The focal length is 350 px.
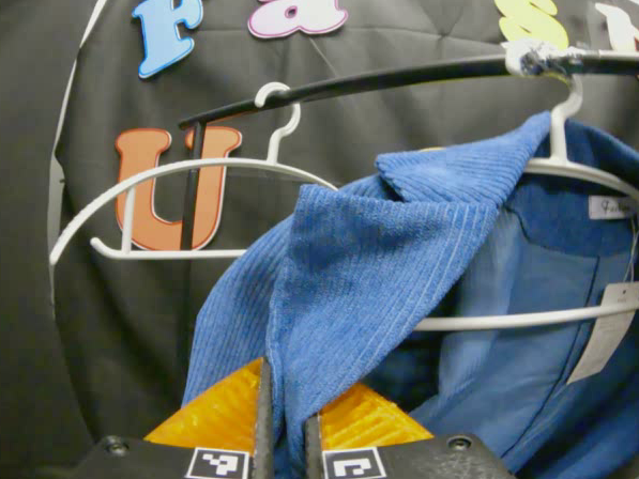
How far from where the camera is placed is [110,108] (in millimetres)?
618

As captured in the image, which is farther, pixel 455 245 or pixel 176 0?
pixel 176 0

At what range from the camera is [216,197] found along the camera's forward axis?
1.958 ft

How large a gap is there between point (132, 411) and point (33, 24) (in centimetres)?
115.0

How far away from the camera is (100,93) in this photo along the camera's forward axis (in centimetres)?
61.4

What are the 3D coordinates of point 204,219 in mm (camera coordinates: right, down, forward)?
(-210, -39, 604)

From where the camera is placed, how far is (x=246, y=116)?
586mm

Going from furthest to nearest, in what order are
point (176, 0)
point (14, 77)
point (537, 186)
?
point (176, 0), point (14, 77), point (537, 186)

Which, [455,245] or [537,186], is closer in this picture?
[455,245]

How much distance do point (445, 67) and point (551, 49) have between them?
7.2 cm

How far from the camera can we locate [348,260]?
0.428 feet

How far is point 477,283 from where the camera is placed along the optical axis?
0.481ft

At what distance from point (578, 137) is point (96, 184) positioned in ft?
2.68

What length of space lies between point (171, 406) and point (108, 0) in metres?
1.25

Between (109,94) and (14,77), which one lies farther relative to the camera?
(109,94)

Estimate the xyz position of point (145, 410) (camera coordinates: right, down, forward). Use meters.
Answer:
(-0.446, 0.532, 0.722)

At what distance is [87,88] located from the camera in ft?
2.01

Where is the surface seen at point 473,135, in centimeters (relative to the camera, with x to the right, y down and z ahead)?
(28.4, -20.7, 55.0)

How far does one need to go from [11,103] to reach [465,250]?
83.5cm

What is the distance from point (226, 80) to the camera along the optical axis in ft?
1.94

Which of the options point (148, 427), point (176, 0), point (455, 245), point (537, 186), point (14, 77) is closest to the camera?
point (455, 245)

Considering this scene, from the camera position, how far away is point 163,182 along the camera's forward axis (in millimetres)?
619

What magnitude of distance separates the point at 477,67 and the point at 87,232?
0.80m
